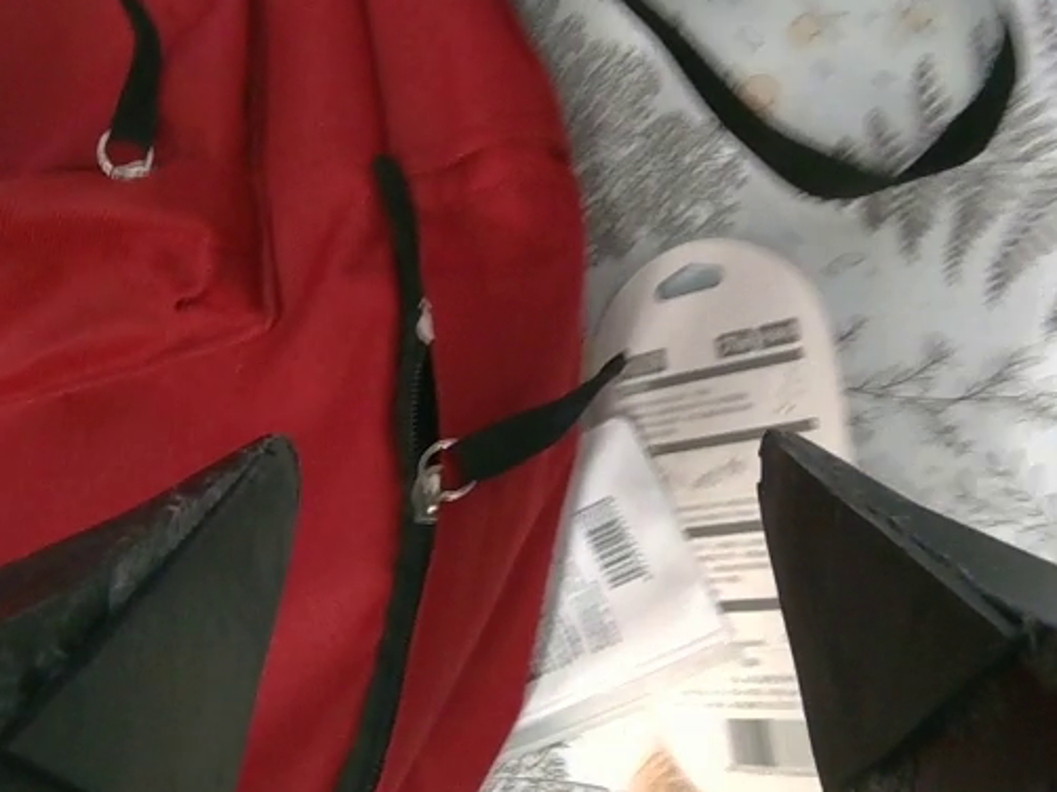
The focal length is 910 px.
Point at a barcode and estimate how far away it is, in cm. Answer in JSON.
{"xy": [605, 529], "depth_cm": 28.0}
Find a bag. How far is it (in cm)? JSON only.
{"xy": [104, 194], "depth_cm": 22.1}
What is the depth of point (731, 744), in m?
0.259
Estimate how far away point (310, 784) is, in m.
0.200
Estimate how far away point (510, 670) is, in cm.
26.5
